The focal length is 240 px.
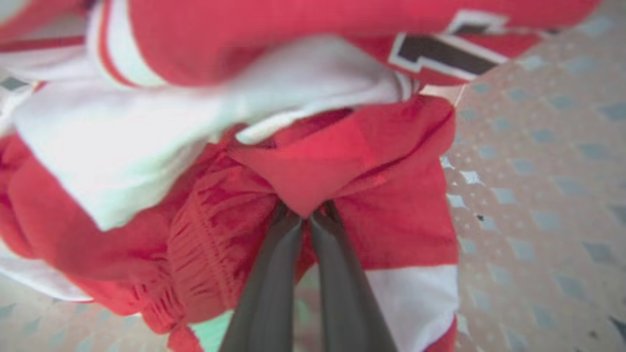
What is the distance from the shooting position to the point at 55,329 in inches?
4.05

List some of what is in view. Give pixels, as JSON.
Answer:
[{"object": "clothing", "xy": [343, 156]}]

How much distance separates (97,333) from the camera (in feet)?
0.36

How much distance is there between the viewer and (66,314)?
4.30 inches
